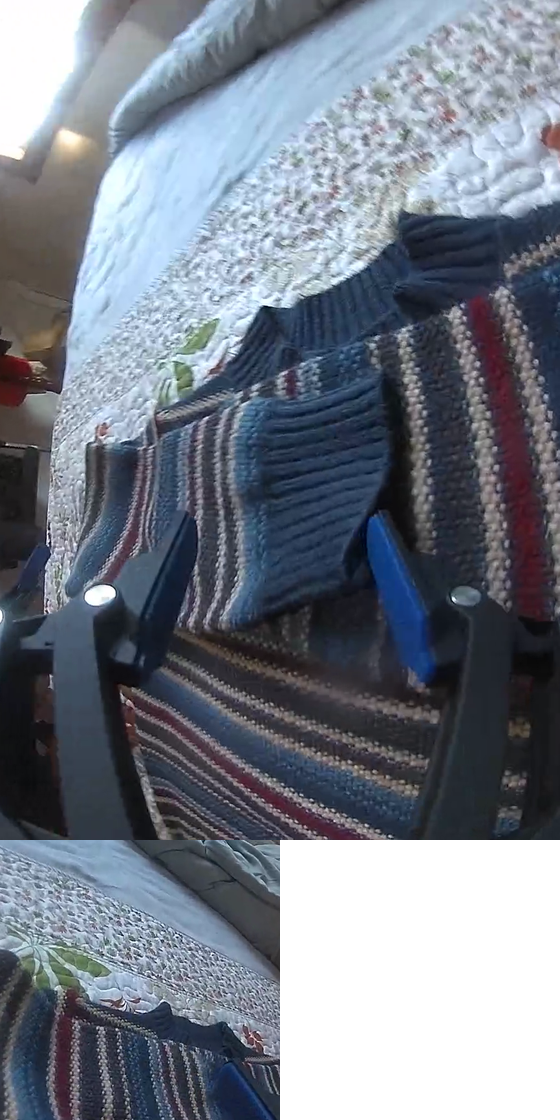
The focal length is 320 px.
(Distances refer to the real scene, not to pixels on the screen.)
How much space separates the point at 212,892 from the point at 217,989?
0.353 m

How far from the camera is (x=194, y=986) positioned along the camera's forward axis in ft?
1.645

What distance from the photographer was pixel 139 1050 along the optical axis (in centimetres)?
29.5

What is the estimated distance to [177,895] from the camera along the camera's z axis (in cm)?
71.8

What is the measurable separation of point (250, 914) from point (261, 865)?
16.2cm

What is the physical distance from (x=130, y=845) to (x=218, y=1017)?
18.76 inches

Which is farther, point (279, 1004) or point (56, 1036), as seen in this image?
point (279, 1004)

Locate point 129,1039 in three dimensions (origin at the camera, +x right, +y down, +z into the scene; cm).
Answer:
(-1.0, 5.6, 29.5)

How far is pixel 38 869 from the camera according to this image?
419mm

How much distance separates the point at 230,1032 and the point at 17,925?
1.078ft

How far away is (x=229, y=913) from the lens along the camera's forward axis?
82.1 cm

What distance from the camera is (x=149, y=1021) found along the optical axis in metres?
0.348

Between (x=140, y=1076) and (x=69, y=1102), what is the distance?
0.080 meters

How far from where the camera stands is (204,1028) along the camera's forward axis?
0.437 meters

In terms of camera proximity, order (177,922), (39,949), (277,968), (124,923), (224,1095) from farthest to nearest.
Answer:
(277,968), (177,922), (124,923), (39,949), (224,1095)

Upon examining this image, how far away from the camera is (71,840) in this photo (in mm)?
552

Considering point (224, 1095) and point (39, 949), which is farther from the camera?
point (39, 949)

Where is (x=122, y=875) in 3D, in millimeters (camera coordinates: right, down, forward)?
(-30, -203, 595)

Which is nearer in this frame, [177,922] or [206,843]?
[177,922]

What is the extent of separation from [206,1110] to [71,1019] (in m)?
0.162

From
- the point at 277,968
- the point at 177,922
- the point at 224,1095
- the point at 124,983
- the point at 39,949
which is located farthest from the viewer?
the point at 277,968

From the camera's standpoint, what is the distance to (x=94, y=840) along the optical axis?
617 millimetres

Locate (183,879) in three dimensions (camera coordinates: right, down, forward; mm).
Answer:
(118, -258, 791)
